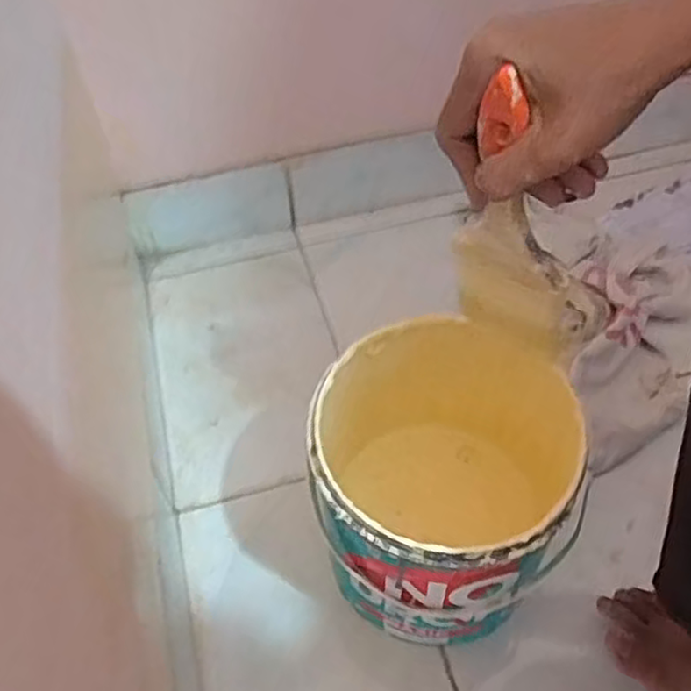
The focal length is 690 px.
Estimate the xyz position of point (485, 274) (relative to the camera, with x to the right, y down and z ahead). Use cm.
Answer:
(8.4, -4.2, 41.6)

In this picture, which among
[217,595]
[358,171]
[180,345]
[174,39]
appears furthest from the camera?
[358,171]

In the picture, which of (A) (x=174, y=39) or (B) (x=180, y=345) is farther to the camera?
(B) (x=180, y=345)

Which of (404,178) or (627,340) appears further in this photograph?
(404,178)

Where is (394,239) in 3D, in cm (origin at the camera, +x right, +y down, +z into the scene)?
(5.7, -12.4, 81.5)

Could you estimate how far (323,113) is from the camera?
76.2 cm

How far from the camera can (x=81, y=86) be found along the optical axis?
0.64m

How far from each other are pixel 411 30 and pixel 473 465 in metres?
0.46

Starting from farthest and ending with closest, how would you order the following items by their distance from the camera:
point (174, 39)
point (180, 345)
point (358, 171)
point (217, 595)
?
point (358, 171)
point (180, 345)
point (174, 39)
point (217, 595)

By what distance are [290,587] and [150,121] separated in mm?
467

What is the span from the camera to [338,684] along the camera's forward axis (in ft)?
1.76

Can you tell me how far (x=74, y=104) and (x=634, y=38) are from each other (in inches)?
20.91

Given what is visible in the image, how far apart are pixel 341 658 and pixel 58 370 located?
1.107 ft

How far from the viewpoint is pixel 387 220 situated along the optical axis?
0.84 m

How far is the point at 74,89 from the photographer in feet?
2.10

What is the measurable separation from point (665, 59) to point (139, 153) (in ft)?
1.82

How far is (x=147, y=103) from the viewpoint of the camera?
2.240ft

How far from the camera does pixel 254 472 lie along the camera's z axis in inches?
25.61

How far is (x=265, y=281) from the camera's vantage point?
80.4 cm

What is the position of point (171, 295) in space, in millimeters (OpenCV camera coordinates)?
(-198, -57, 790)

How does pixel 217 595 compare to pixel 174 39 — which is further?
pixel 174 39

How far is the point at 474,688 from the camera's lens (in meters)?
0.53

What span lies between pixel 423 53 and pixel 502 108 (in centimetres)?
49.1
